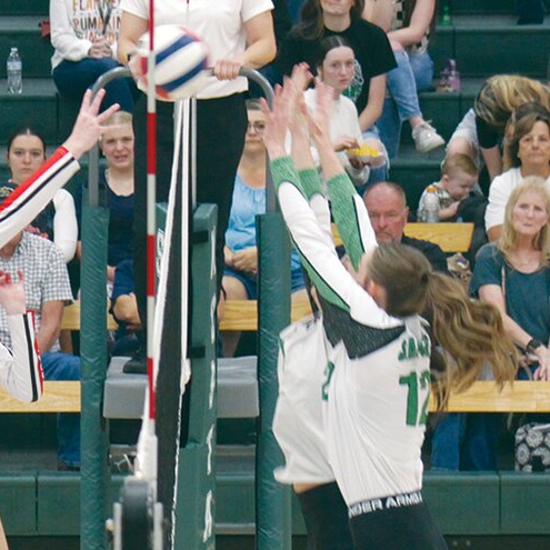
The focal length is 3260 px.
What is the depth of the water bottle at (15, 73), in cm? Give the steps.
Edges: (13, 46), (15, 94)
Physical span ≈ 29.4 cm
Apparent span = √((15 - 13)² + (94 - 46)²) = 48 px
Distance = focal length × physical span / apparent span = 3260 × 29.4 / 48 = 1996.8 cm
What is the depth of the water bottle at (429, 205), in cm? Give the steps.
Edges: (430, 184), (428, 223)
Physical span ≈ 21.4 cm
Apparent span = √((430 - 428)² + (223 - 184)²) = 39 px
Distance = focal length × physical span / apparent span = 3260 × 21.4 / 39 = 1788.8 cm
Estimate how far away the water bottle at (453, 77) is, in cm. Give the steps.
Edges: (452, 59), (456, 92)
Physical span ≈ 20.4 cm
Apparent span = √((456 - 452)² + (92 - 59)²) = 33 px
Distance = focal length × physical span / apparent span = 3260 × 20.4 / 33 = 2015.3 cm
